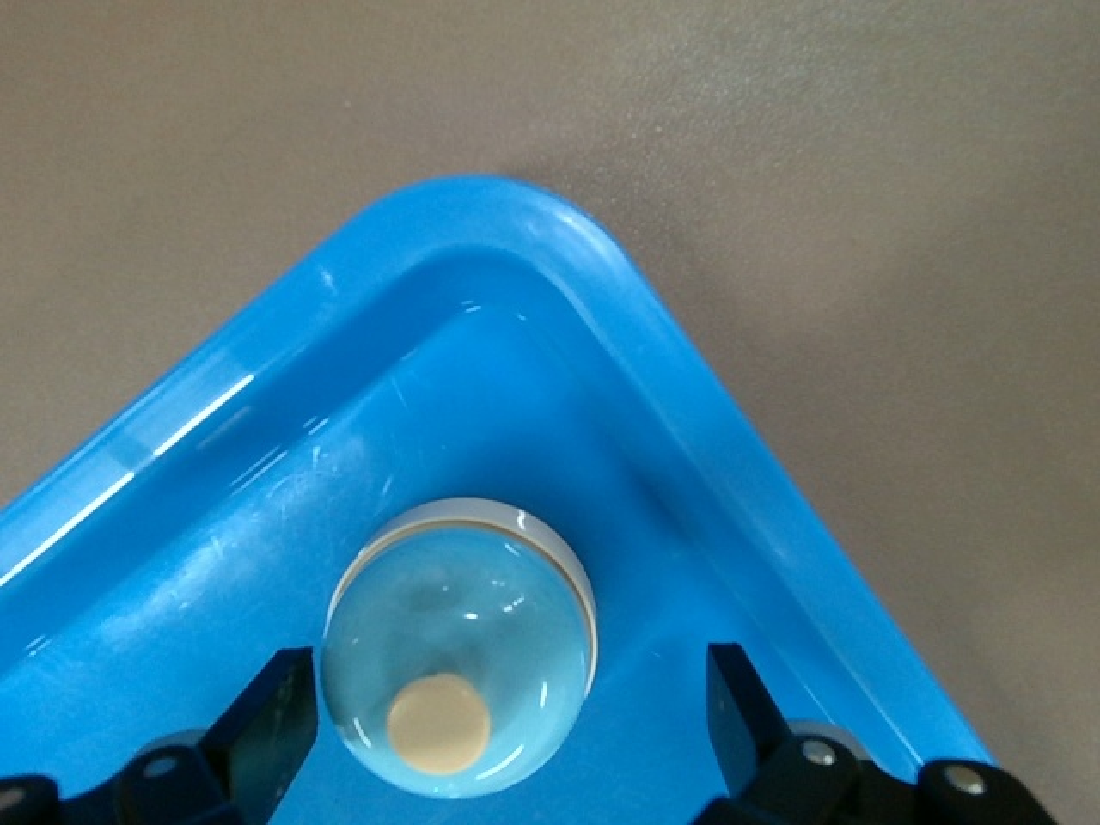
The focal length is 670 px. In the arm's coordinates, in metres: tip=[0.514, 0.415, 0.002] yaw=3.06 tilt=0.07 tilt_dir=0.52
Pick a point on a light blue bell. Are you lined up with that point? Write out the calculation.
Light blue bell: pixel (461, 647)
Spot straight below the gripper: (510, 657)
Offset right in the image ≈ -0.006 m
Offset up in the image ≈ 0.020 m
Image right, in the arm's axes = (cos(yaw), sin(yaw)) = (cos(3.06), sin(3.06)) = (-0.997, 0.082)
Image up, in the arm's axes = (-sin(yaw), cos(yaw)) = (-0.082, -0.997)
Move = offset right × image right + offset up × image up = -0.006 × (-0.997, 0.082) + 0.020 × (-0.082, -0.997) = (0.004, -0.020) m
Goal = tip + move = (0.514, 0.415) + (0.004, -0.020) = (0.518, 0.395) m
Distance to move = √(0.004² + (-0.020)²) = 0.02040 m
Lined up (within 0.02 m)? 0.02040 ≥ 0.02, so no
